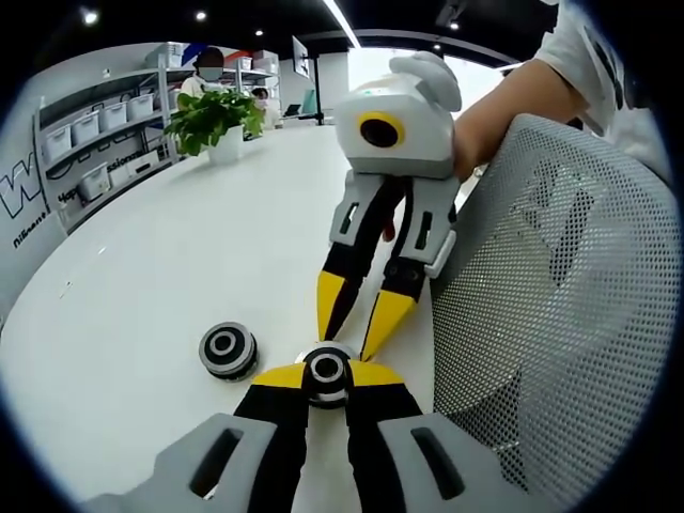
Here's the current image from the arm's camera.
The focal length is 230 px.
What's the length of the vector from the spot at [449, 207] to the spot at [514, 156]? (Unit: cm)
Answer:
About 11 cm.
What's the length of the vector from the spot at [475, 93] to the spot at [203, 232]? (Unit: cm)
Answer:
About 555 cm.
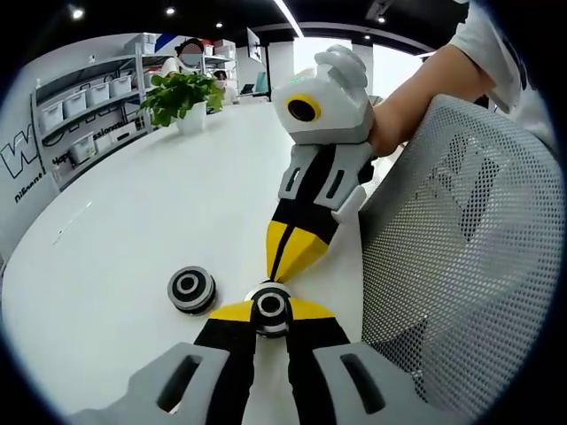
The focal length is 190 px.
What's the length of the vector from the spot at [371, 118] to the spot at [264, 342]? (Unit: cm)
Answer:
About 20 cm.
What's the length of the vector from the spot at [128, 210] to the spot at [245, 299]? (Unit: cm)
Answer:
About 29 cm.
